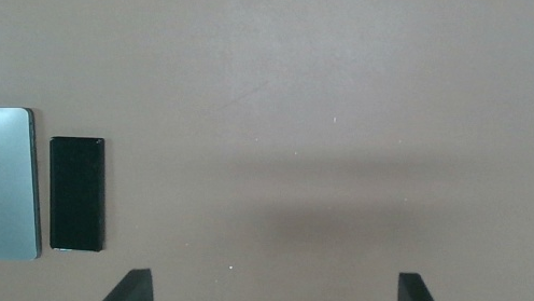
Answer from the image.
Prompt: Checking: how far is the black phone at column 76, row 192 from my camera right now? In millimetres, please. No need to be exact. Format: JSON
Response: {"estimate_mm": 568}

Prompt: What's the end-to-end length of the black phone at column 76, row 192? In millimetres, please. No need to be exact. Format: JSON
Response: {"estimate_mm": 157}

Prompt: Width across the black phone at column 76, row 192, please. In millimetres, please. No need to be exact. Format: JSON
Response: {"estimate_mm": 77}

